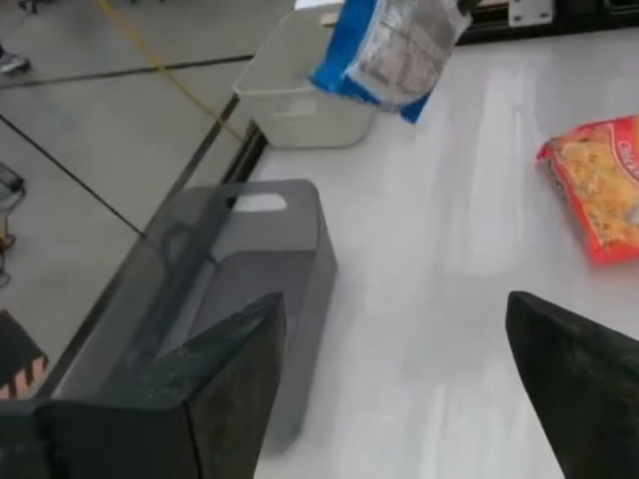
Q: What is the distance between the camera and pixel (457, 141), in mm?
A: Approximately 435 mm
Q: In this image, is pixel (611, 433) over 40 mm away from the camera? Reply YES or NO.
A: YES
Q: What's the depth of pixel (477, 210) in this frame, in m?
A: Approximately 0.370 m
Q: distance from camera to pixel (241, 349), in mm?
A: Approximately 77 mm
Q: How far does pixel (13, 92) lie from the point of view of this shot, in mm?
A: Approximately 3338 mm
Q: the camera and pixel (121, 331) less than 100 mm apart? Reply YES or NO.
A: NO
